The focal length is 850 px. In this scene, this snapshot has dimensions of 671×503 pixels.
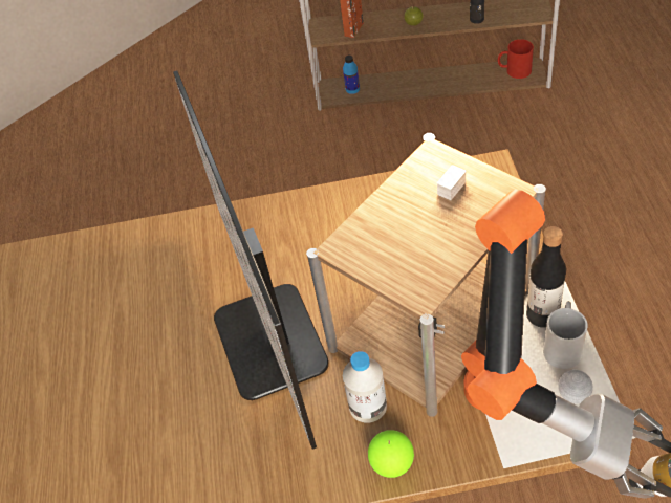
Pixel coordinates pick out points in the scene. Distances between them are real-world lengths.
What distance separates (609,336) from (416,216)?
1.275m

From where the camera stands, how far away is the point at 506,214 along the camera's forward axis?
1.076 m

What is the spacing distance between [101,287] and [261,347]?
0.379 m

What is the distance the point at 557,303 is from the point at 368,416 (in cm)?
38.7

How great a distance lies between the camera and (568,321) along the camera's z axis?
4.851 feet

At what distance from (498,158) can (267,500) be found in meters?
0.874

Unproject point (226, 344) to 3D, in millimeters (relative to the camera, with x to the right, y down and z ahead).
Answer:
(-201, 172, 1589)

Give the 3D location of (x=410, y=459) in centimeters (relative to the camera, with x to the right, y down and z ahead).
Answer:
(12.0, 33.4, 136.3)

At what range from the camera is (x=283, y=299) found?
1640 mm

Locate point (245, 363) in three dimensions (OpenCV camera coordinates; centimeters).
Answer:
(-16.3, 20.3, 155.8)

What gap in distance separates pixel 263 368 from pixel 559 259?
0.558 metres

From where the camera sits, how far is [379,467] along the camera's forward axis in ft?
4.456

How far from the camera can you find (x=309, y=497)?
1.391m

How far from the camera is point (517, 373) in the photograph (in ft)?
3.582

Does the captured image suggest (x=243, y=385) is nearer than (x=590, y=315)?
Yes

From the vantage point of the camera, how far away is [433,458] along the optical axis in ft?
4.619

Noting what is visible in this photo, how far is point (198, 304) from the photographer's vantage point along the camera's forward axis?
1.668 metres

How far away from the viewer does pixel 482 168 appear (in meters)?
1.426

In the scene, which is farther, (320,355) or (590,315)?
(590,315)

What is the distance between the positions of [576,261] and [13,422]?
171.6 cm
